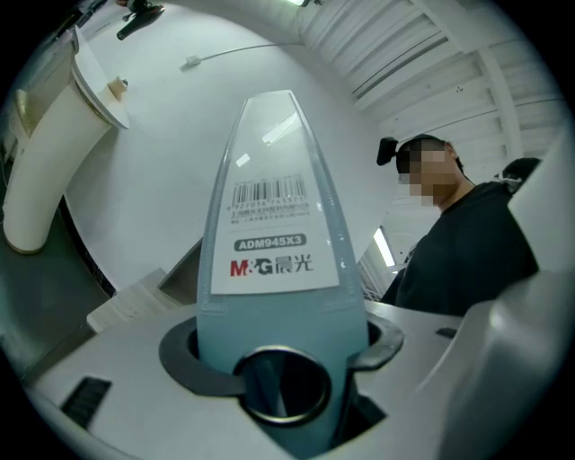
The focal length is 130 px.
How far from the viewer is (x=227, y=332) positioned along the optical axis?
0.057 metres

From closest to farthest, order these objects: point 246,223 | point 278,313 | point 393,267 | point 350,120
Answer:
point 278,313 → point 246,223 → point 350,120 → point 393,267

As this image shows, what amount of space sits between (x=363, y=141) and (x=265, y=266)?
137.7 centimetres

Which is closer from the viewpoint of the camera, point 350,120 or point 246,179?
point 246,179

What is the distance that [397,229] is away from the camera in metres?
1.919

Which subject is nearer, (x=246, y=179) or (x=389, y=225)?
(x=246, y=179)

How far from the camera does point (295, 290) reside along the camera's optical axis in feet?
0.211

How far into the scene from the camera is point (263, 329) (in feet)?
0.189

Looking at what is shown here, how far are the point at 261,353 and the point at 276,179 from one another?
10.5cm

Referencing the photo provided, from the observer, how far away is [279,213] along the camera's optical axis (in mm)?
81

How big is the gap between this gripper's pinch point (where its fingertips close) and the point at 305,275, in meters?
0.052

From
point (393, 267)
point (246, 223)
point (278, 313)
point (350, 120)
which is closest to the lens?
point (278, 313)

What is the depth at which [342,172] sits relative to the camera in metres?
0.867

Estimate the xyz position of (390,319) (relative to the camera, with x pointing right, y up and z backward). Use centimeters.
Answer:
(6.0, -5.2, -5.9)

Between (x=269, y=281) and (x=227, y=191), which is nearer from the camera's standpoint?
(x=269, y=281)

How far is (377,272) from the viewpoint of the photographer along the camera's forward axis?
3109 millimetres

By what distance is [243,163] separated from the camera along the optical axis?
97 mm

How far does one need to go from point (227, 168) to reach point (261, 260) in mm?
77

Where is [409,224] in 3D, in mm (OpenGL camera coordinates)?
(1880, 92, -1659)

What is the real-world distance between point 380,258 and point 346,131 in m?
2.823

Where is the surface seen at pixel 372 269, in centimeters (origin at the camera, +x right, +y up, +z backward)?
(224.1, -104.3, -312.0)

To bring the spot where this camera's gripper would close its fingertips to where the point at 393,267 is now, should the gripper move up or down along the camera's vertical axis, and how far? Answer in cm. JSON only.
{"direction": "down", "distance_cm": 58.9}

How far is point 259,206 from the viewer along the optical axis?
0.276ft

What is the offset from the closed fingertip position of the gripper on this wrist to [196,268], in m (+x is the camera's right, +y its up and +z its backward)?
(-0.438, -0.128, -0.455)

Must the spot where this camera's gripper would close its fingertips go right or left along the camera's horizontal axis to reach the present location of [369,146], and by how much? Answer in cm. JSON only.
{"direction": "right", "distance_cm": 74.0}

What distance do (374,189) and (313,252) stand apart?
4.046 ft

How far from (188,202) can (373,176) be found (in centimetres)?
133.0
